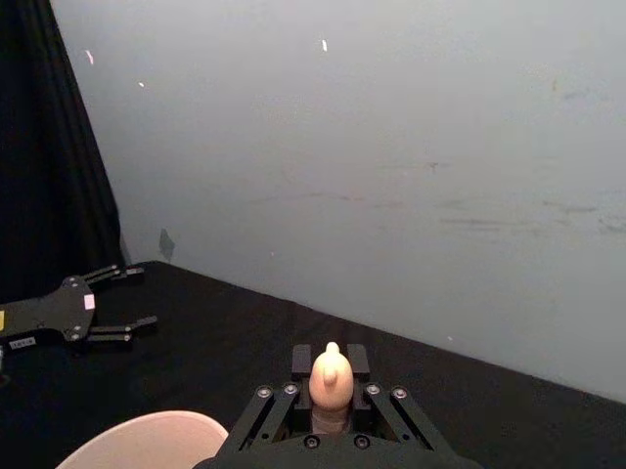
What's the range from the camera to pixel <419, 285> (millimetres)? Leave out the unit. 465
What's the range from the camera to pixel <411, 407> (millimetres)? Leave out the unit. 128
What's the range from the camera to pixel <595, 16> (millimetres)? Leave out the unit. 291
